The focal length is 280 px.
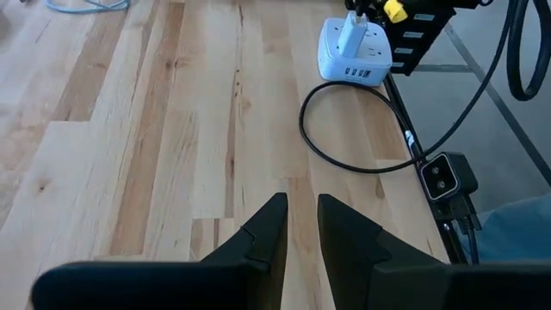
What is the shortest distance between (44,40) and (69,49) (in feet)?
0.137

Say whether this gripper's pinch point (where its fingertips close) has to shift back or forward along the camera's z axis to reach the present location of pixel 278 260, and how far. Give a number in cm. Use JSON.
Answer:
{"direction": "back", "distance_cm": 5.0}

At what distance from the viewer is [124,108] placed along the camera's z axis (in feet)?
1.151

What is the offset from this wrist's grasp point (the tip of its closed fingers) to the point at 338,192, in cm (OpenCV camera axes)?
(6.2, 2.2, 21.6)

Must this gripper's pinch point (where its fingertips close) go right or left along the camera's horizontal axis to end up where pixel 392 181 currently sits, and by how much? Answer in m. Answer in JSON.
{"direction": "right", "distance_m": 0.132}

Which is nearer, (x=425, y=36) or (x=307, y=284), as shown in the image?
(x=307, y=284)

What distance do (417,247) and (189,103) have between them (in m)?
0.324

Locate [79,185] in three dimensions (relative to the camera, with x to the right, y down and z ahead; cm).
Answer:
(-21.0, 3.0, 29.3)

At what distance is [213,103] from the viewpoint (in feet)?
1.223

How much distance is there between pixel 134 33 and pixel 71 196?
0.272m

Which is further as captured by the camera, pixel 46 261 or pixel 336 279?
pixel 46 261

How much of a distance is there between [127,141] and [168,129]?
0.047 metres

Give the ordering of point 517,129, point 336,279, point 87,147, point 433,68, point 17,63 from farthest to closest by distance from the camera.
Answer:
point 433,68
point 517,129
point 17,63
point 87,147
point 336,279

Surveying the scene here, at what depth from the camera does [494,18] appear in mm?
2183

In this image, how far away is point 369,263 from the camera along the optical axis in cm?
6.1

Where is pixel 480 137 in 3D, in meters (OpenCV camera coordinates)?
(1.105, -0.108, 1.499)

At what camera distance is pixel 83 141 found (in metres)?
0.320

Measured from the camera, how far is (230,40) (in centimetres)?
44.4

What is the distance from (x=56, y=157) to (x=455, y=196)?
44.0 centimetres

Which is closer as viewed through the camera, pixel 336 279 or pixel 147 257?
pixel 336 279

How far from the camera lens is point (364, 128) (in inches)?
15.04

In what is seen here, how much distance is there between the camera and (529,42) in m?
2.042

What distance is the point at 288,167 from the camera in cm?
33.5

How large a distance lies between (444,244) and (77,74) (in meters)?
0.504

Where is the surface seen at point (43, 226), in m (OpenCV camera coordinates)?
(-0.227, 0.067, 0.268)

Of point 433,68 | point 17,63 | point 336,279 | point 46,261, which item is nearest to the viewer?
point 336,279

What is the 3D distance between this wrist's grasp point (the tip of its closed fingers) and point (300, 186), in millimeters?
216
